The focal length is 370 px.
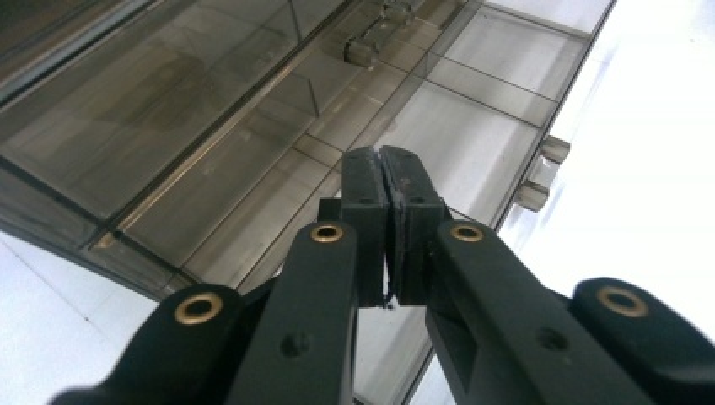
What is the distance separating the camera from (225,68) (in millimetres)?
91

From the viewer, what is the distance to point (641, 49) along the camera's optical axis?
0.198m

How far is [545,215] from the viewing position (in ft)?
0.507

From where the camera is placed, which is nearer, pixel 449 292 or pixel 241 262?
pixel 449 292

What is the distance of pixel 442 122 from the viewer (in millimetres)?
181

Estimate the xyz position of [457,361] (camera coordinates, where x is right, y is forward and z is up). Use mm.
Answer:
(20, 72, -31)

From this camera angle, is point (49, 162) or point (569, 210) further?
point (569, 210)

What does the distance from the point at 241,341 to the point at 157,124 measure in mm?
53

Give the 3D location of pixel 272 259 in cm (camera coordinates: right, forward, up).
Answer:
(-3.5, 15.1, -2.3)

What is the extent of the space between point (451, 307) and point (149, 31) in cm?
8.1

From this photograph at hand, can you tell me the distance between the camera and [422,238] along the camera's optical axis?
8.4cm

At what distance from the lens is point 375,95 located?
0.625ft

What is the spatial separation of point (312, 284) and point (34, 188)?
54 mm

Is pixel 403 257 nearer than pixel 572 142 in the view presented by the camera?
Yes

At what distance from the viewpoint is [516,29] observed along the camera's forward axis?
21.2cm

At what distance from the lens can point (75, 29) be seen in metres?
0.063

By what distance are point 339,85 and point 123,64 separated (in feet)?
0.273

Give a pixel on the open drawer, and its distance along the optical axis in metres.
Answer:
(471, 127), 0.178 metres
